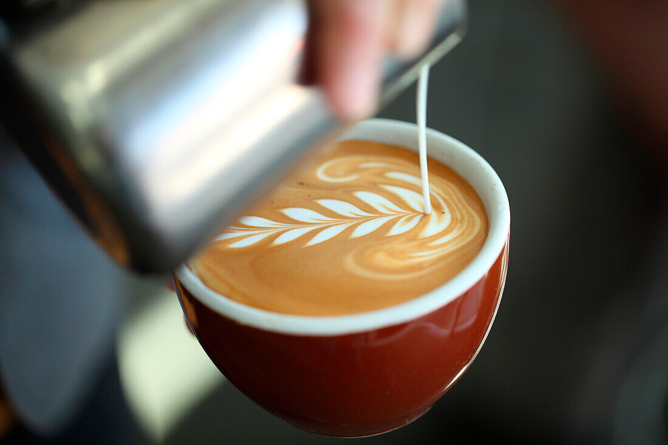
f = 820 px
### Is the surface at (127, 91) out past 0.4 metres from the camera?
No.

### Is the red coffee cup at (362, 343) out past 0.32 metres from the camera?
No.

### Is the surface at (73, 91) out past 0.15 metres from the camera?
Yes.

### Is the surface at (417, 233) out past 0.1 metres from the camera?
Yes.

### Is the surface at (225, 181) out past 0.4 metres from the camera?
No.

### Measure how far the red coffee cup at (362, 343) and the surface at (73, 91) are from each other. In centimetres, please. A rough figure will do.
About 11 centimetres.

